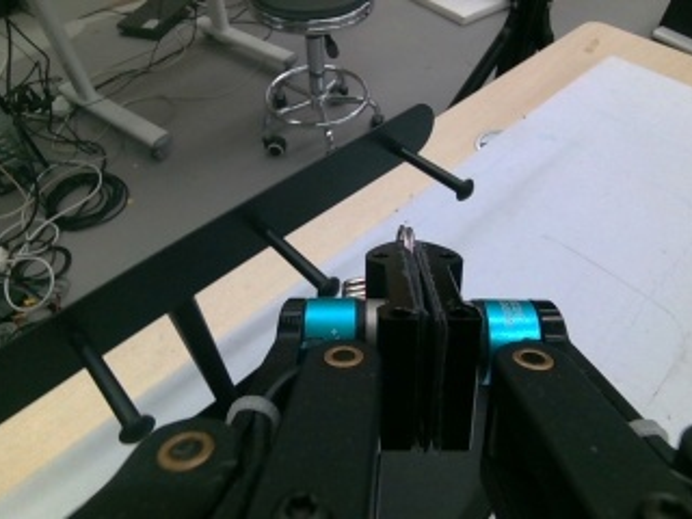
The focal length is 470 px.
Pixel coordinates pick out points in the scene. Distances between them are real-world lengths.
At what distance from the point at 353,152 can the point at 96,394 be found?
0.276 meters

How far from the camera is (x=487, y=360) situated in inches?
3.24

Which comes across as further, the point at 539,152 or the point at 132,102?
the point at 132,102

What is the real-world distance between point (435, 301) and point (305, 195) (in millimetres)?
99

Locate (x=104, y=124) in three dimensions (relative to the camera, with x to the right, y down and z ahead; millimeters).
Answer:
(-802, -451, 1587)

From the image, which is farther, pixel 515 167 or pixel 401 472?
pixel 515 167

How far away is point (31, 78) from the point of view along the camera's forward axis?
166.2 cm

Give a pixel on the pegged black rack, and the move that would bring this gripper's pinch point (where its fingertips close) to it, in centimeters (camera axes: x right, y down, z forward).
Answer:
[228,260], offset (-5.5, -0.7, 5.3)

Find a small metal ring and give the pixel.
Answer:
(405, 234)

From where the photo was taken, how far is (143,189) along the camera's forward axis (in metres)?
1.402

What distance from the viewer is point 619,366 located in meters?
0.324

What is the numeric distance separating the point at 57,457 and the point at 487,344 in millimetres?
320

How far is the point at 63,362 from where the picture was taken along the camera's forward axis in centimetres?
14.2

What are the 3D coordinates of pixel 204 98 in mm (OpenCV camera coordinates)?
(-501, -572, 1682)

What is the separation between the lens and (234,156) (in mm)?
1482

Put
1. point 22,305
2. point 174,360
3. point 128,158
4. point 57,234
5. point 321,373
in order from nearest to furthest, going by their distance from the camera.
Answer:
1. point 321,373
2. point 174,360
3. point 22,305
4. point 57,234
5. point 128,158

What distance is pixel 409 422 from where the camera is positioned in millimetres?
84

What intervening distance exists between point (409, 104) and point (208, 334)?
1.552 metres

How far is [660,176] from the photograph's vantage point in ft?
1.463
